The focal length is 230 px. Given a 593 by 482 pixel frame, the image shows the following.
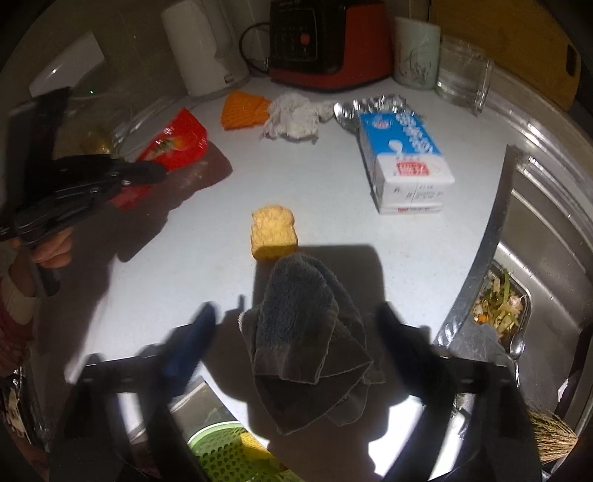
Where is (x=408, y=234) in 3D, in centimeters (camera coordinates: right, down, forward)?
(9.3, -0.8, 17.2)

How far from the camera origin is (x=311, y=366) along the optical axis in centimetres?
8.1

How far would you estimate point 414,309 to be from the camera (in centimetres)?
14.3

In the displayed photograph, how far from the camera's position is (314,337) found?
0.088 meters

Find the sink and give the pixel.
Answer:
[519, 259]

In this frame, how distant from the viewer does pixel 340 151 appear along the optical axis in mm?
234

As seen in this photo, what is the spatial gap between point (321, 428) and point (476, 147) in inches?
13.85

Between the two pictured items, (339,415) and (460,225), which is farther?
(460,225)

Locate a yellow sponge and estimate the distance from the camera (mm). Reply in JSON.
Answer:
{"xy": [272, 231], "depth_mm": 181}

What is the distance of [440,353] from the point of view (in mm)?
66

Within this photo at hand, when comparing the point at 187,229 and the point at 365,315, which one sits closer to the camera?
the point at 365,315

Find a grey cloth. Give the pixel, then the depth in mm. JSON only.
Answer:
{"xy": [308, 334], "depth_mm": 89}

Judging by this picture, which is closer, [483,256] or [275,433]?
[275,433]

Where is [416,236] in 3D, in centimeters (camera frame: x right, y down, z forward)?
(9.9, -0.6, 17.0)

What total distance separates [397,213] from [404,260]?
43mm

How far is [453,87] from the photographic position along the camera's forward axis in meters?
0.258

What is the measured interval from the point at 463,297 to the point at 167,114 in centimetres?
61.8

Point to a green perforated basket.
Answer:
(230, 456)

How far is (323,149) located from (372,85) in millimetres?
222

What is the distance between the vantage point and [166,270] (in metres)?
0.193

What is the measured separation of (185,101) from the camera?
0.435 meters
